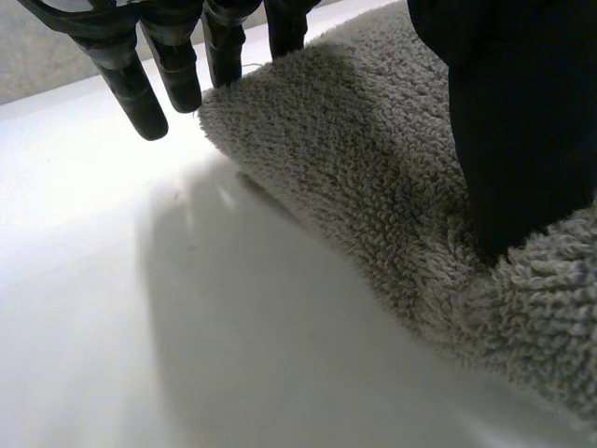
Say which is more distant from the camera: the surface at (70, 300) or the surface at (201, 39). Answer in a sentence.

From the camera's viewpoint, the farther of the surface at (70, 300) and the surface at (201, 39) is the surface at (201, 39).

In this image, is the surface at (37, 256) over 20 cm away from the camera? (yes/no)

yes

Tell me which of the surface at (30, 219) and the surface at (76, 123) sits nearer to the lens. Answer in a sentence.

In the depth comparison of the surface at (30, 219) and the surface at (76, 123), the closer one is the surface at (30, 219).

